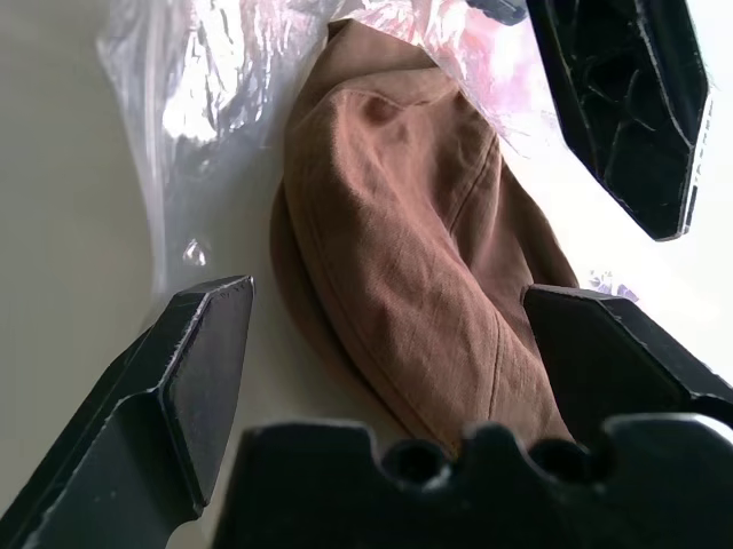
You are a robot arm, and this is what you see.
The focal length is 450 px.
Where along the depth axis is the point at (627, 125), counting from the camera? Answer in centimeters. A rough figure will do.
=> It's roughly 9 cm from the lens.
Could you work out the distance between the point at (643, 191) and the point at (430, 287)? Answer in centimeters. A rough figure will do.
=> ~5 cm
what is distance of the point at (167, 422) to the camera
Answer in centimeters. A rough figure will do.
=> Maybe 6 cm.
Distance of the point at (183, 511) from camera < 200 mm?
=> yes
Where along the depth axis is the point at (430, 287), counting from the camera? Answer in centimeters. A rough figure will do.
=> It's about 12 cm away.
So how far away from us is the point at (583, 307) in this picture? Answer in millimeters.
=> Roughly 78 mm from the viewpoint.
